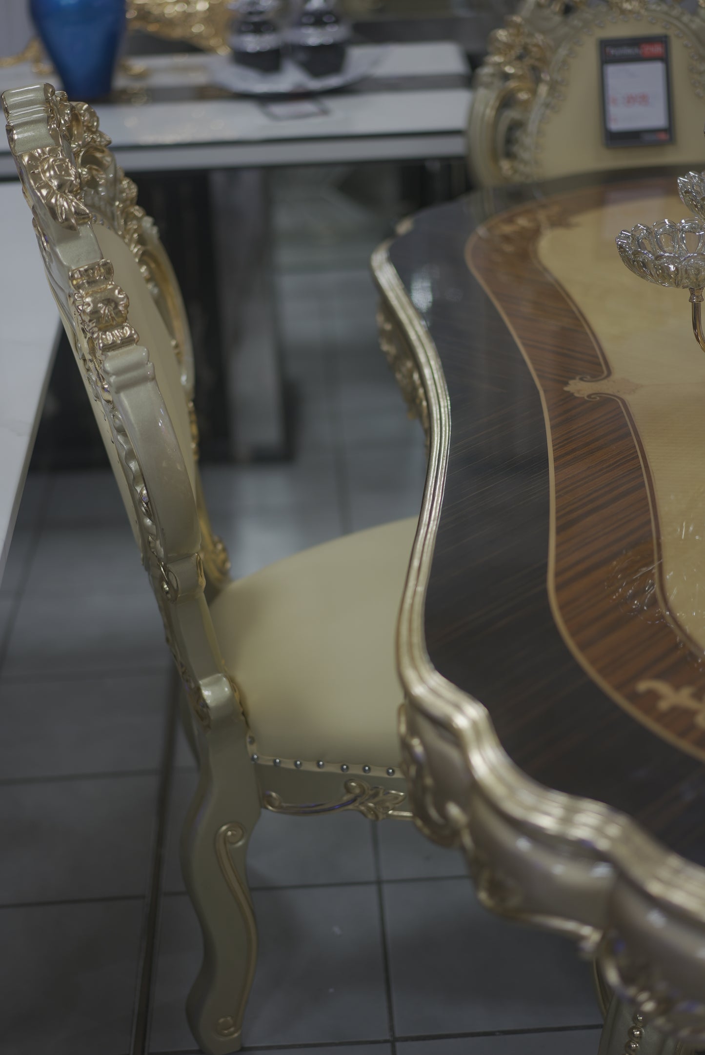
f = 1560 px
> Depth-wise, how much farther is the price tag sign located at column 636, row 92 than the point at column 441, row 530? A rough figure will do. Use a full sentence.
Relative to the point at column 441, row 530, the price tag sign located at column 636, row 92 is further back by 1.2 m.
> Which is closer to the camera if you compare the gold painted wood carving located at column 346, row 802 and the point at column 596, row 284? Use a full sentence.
Between the gold painted wood carving located at column 346, row 802 and the point at column 596, row 284, the lens is nearest to the gold painted wood carving located at column 346, row 802.
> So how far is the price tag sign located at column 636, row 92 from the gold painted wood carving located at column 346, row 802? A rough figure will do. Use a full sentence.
Taking depth into account, the price tag sign located at column 636, row 92 and the gold painted wood carving located at column 346, row 802 are 1.6 m apart.
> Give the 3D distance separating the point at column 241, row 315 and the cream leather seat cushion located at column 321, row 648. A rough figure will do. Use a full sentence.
A string stretched from the point at column 241, row 315 to the cream leather seat cushion located at column 321, row 648 would measure 1.8 m.
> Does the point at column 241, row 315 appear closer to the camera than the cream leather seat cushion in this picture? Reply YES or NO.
NO
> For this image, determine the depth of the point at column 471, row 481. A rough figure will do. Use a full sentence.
The estimated depth of the point at column 471, row 481 from the camera is 2.0 m.
